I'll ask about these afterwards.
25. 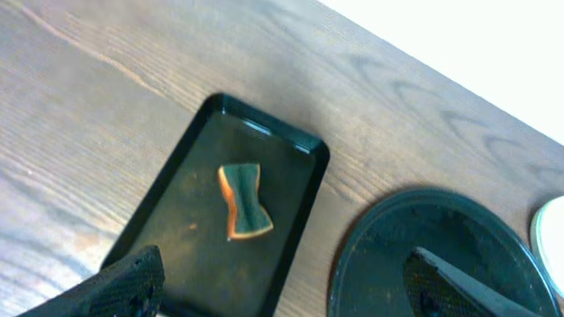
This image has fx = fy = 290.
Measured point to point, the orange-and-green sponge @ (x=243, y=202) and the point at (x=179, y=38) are 0.291m apart.
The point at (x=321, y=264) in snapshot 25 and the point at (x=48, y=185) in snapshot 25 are 0.352m apart.
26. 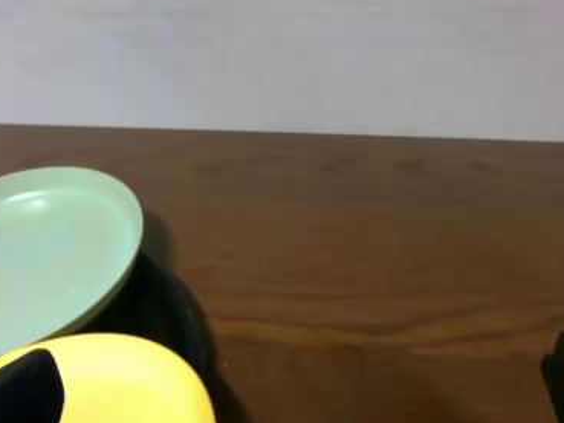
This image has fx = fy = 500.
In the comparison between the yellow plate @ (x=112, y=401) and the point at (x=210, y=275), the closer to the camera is the yellow plate @ (x=112, y=401).
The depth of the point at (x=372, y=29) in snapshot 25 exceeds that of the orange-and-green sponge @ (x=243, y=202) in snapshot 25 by 0.210m.
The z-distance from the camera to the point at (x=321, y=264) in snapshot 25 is 0.390m.
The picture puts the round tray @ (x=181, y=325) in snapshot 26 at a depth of 0.314m.
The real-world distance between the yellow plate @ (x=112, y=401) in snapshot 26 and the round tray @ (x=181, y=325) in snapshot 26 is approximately 0.066m.
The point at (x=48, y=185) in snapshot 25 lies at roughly 0.349m from the camera.
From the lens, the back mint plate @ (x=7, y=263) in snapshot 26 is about 0.362m away.
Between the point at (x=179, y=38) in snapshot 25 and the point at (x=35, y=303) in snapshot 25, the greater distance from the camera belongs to the point at (x=179, y=38) in snapshot 25.
